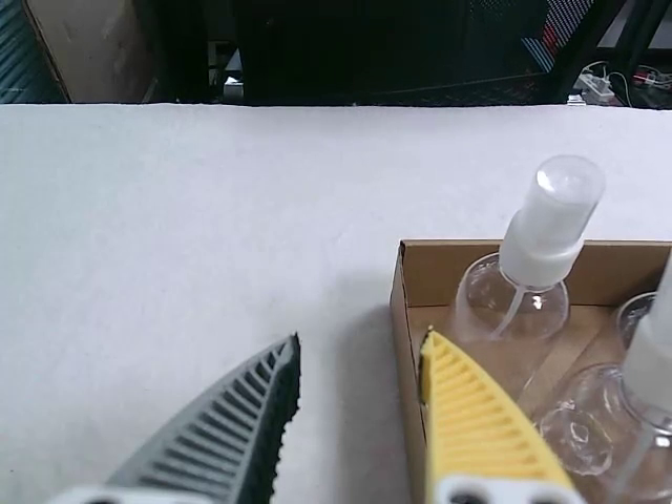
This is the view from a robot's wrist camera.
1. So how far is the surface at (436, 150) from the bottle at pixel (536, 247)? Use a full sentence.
Going straight from the surface at (436, 150) to the bottle at pixel (536, 247) covers 268 millimetres.
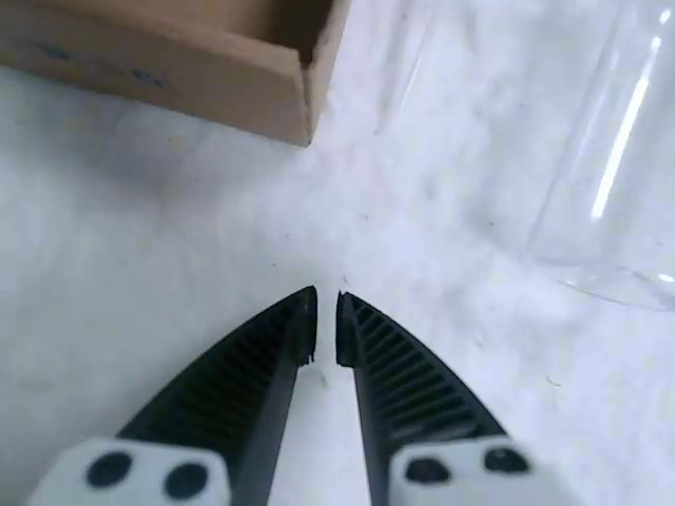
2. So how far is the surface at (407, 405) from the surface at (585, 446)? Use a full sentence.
Going straight from the surface at (407, 405) to the surface at (585, 446) covers 88 millimetres.
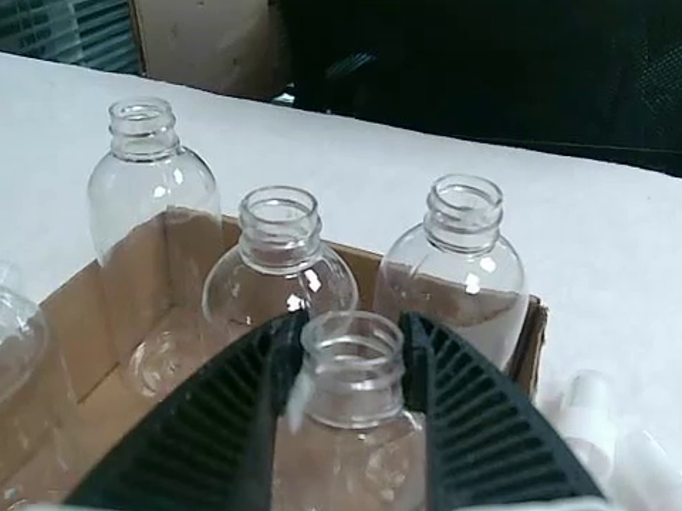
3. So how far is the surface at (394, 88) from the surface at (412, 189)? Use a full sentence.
Going straight from the surface at (394, 88) to the surface at (412, 189) covers 258 millimetres.
